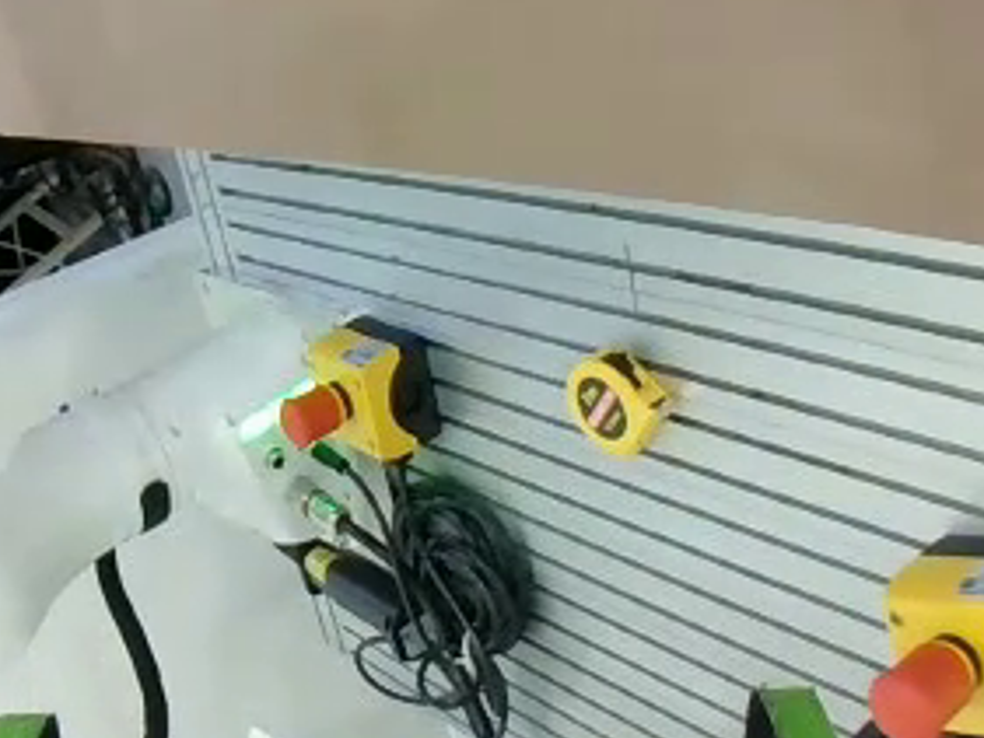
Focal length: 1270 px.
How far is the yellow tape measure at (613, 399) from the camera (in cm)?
73.9
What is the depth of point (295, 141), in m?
0.636
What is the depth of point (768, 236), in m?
0.596
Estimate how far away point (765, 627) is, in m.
0.722
